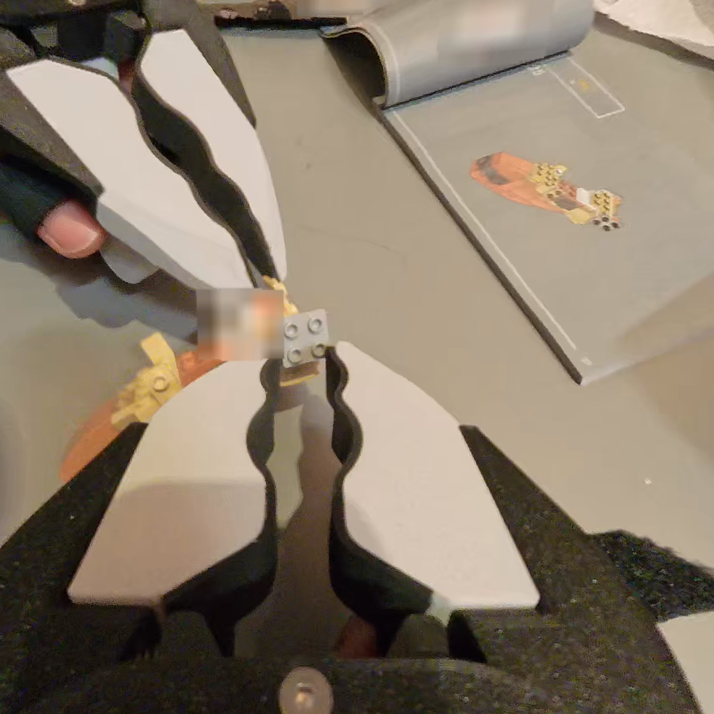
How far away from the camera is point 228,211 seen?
160mm

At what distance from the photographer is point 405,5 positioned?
10.56 inches

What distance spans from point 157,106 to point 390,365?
0.417 ft

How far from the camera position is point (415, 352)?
0.202 meters

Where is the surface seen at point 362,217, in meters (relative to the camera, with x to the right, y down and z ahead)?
(0.000, -0.070, 0.238)

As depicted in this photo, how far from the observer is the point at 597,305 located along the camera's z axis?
21.5 cm

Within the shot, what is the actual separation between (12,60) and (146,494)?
0.440ft

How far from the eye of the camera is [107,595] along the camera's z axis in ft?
0.189

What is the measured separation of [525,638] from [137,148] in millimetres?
155

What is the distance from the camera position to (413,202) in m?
0.245

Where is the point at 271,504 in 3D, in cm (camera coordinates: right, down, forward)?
(-1.5, 2.5, 7.5)

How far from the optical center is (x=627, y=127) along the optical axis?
275 millimetres

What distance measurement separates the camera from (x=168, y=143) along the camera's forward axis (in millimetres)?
159

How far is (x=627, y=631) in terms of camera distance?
63mm

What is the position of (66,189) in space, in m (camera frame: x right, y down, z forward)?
(-0.094, -0.053, 0.139)
